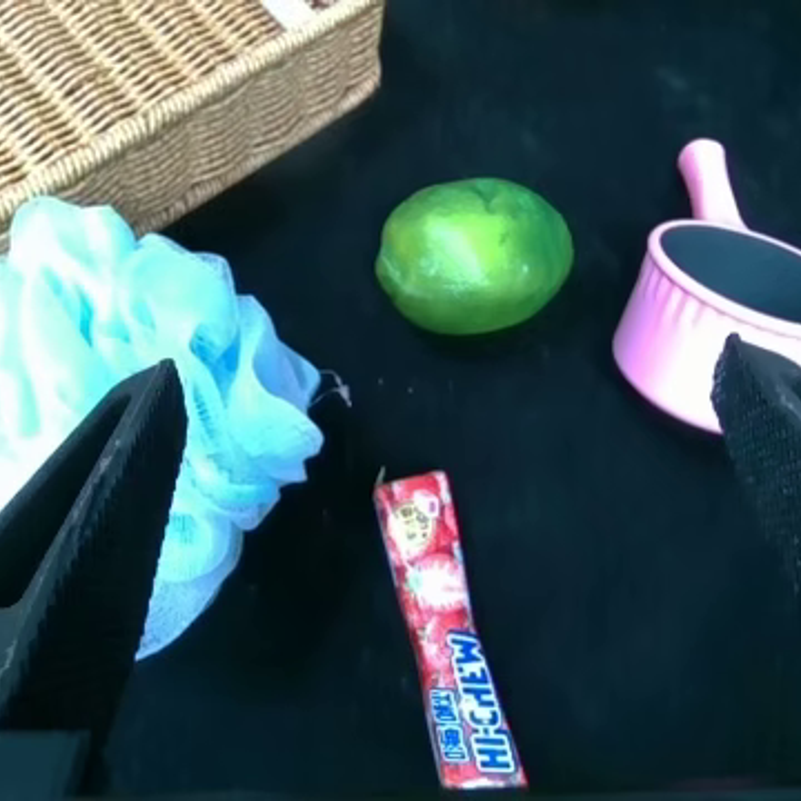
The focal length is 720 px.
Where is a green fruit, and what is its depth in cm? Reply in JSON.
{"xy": [477, 243], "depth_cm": 27.6}
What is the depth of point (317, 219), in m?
0.337
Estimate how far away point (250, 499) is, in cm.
21.6
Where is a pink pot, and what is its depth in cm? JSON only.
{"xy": [728, 265], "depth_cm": 30.8}
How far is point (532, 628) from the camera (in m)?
0.286
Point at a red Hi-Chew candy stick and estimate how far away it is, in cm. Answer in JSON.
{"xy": [477, 757], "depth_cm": 25.4}
